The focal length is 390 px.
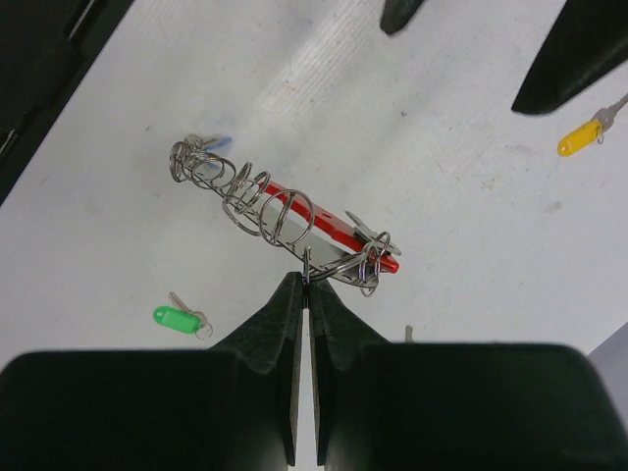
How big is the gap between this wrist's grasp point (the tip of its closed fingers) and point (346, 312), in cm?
4.9

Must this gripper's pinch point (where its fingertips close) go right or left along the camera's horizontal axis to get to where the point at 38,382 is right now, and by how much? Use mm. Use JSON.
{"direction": "left", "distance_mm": 20}

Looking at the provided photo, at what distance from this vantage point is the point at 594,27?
106 mm

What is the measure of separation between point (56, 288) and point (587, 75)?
41.5 centimetres

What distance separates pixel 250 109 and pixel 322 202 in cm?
10.9

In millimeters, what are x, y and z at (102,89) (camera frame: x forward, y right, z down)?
(298, -163, -113)

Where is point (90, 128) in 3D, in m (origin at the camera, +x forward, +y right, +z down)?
(0.308, -0.178, -0.085)

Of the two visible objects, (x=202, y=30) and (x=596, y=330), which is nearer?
(x=202, y=30)

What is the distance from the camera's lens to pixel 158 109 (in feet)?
1.024

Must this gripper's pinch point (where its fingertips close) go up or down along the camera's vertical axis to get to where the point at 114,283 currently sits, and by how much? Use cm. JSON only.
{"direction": "down", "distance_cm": 2.8}

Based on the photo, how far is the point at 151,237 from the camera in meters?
0.356

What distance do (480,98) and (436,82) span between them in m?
0.050

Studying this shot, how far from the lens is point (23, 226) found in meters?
0.328

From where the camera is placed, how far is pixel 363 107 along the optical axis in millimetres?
344

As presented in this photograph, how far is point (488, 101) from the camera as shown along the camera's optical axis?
365 millimetres

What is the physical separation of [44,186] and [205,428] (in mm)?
362

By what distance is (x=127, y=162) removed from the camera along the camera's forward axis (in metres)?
0.324

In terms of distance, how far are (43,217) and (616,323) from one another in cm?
71.1

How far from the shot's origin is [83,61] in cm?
29.2

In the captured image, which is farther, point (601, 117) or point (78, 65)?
point (601, 117)

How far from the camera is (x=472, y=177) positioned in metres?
0.396

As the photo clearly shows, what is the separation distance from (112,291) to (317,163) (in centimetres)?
23.2

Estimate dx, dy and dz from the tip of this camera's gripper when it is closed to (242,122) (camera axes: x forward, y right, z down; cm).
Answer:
(18.0, -5.6, -11.4)

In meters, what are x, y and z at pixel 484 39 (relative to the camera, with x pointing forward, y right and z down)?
(0.340, 0.153, -0.173)

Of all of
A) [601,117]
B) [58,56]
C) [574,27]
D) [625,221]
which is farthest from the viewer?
[625,221]

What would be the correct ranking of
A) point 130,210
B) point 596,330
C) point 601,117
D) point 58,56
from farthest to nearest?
point 596,330
point 601,117
point 130,210
point 58,56

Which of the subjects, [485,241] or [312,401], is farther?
[312,401]
